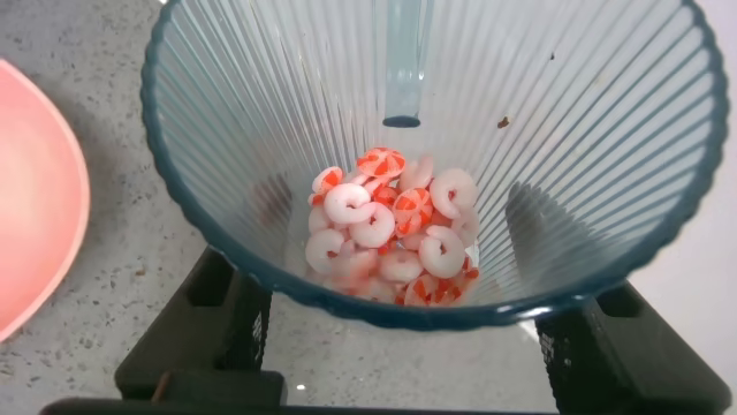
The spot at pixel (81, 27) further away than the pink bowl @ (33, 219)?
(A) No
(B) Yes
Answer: B
